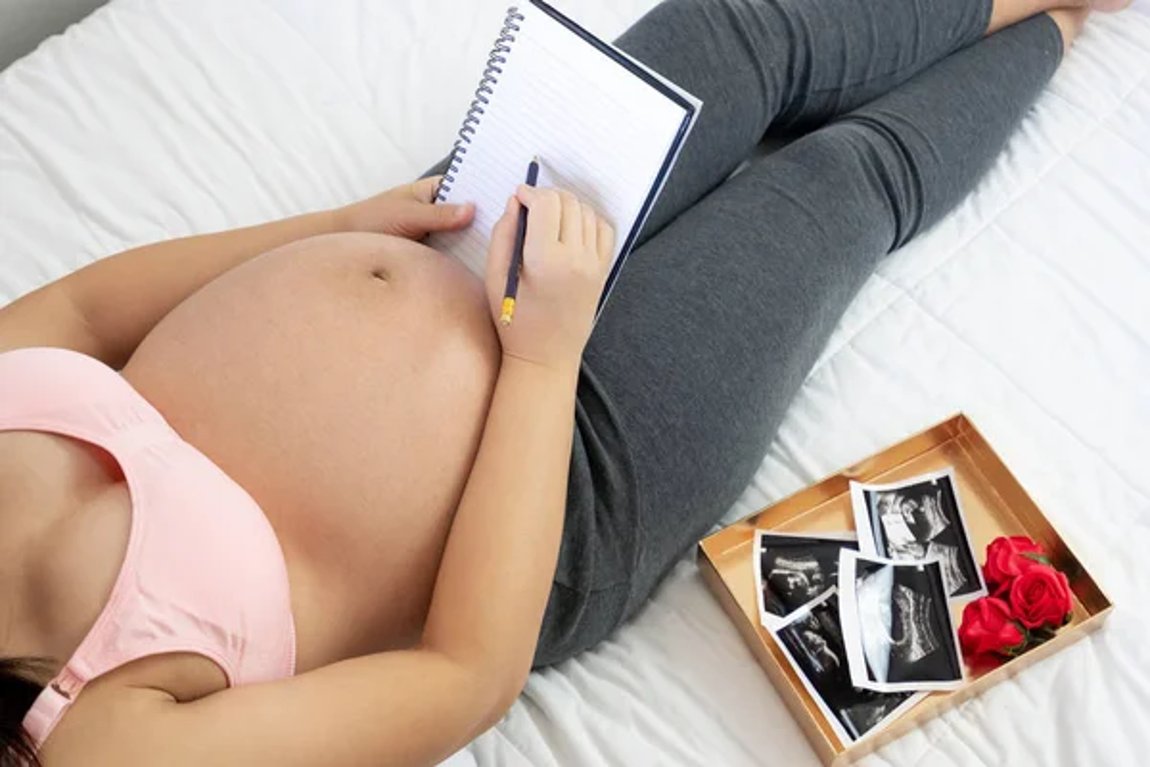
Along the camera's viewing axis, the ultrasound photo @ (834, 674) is 4.3 ft out.
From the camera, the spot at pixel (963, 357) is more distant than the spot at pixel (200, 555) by 1.3 ft.
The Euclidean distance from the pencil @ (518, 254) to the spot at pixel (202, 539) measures 1.0 ft.
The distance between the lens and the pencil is 4.0 ft.
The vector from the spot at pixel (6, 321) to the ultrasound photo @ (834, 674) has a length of 2.3 ft.
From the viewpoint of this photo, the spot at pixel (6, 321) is 4.1 ft away.
